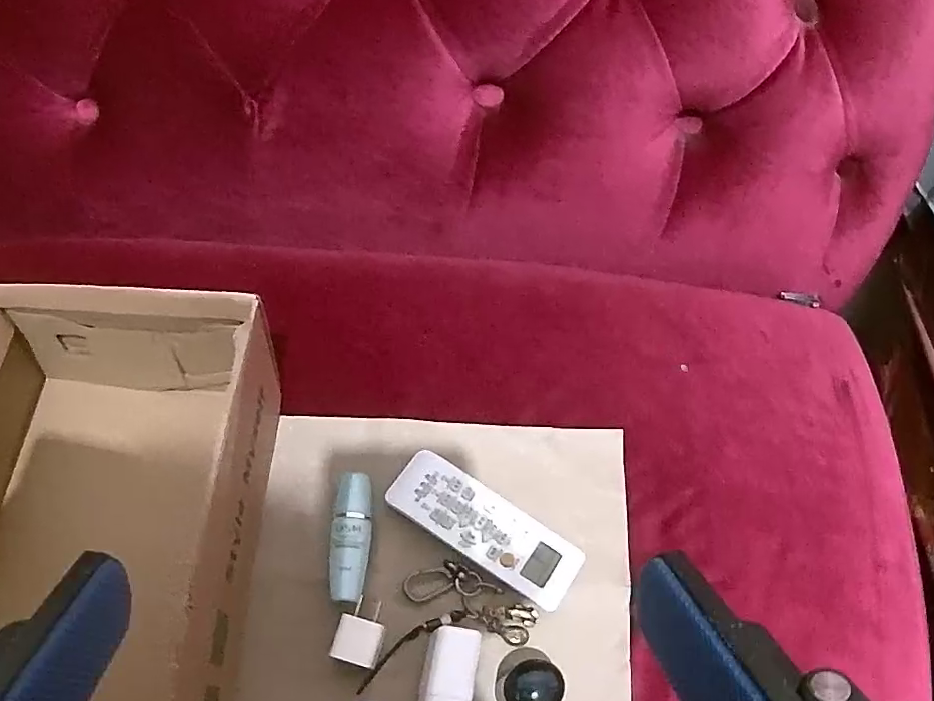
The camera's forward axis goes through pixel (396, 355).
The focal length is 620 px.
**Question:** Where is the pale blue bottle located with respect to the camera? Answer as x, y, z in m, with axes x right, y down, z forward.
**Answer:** (-0.023, 0.099, 0.371)

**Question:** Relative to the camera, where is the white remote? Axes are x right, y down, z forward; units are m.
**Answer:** (0.060, 0.103, 0.372)

